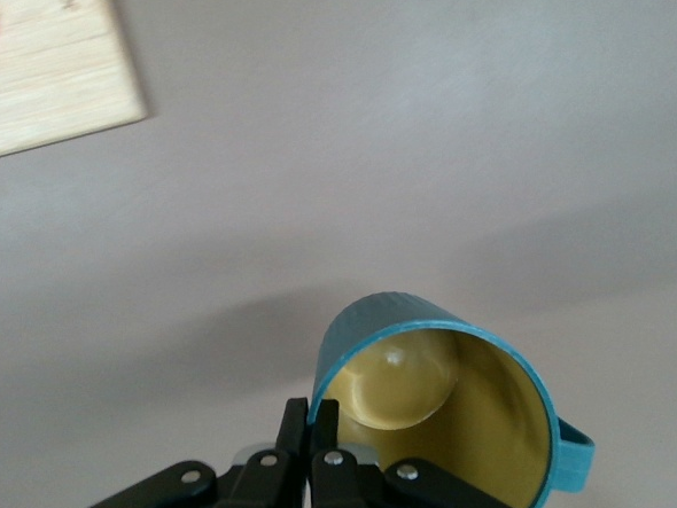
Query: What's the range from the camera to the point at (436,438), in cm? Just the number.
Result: 20.6
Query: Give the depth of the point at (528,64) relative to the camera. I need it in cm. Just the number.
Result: 36.1
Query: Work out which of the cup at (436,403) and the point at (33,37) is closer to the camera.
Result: cup at (436,403)
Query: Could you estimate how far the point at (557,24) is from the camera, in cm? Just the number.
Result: 35.5
